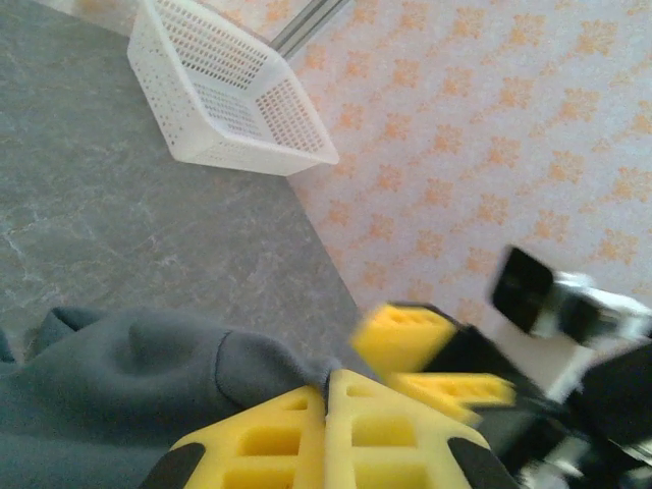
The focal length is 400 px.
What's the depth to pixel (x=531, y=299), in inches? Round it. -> Close to 9 in.
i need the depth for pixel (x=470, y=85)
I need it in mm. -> 666 mm, roughly.
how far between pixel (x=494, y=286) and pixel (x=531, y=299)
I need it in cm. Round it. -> Approximately 3 cm.
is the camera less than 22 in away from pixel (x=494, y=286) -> yes
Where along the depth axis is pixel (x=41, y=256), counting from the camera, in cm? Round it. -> It's about 34 cm away.
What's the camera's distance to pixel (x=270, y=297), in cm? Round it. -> Depth: 56 cm.
